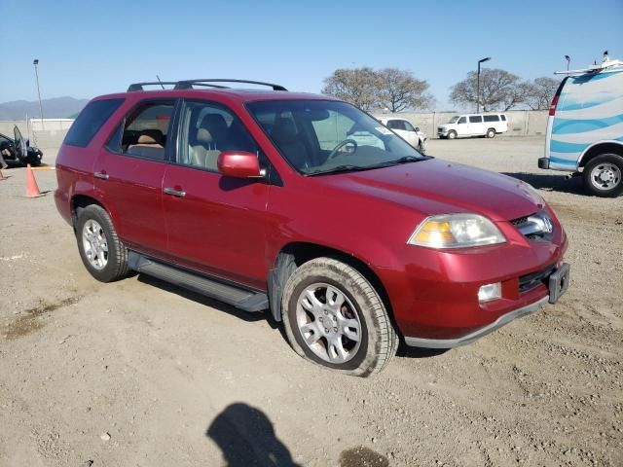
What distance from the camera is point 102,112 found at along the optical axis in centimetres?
506

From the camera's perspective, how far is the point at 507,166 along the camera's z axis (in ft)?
49.9

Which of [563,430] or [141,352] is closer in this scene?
[563,430]

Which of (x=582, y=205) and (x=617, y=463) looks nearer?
(x=617, y=463)

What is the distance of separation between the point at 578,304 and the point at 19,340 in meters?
4.58

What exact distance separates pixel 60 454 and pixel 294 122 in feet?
8.77

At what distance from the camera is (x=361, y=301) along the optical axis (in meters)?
3.06

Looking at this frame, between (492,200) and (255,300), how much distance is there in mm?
1754

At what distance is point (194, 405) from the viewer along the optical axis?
3.03m

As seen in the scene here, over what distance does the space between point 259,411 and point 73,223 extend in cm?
345

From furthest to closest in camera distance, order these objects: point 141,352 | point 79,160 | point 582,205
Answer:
point 582,205, point 79,160, point 141,352

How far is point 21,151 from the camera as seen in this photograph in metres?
17.7

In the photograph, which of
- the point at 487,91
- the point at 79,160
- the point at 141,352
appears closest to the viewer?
the point at 141,352

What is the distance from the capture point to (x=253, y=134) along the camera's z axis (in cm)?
366

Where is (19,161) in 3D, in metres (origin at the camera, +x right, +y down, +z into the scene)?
(-10.58, -2.60, 18.36)

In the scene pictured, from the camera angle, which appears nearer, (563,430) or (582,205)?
(563,430)

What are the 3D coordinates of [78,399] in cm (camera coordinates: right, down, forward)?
(-144, 103, 313)

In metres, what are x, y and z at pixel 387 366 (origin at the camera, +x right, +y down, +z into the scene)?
(0.52, 0.90, 3.44)

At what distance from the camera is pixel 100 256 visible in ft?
16.7

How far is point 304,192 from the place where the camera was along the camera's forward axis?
10.8 feet

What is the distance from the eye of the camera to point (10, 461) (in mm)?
2600

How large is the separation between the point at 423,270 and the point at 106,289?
3.48 meters

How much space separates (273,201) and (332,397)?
51.6 inches
